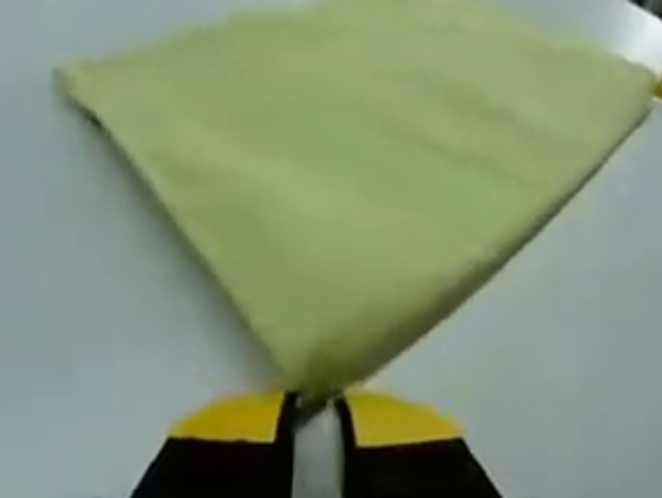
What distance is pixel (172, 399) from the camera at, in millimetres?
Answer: 126 mm
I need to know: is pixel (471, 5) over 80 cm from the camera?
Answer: no
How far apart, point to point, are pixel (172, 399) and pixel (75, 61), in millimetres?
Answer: 207 mm
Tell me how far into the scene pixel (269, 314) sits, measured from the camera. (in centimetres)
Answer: 14.4 cm
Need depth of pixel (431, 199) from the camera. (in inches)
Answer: 7.6 in
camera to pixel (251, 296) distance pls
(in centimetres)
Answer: 14.8 cm
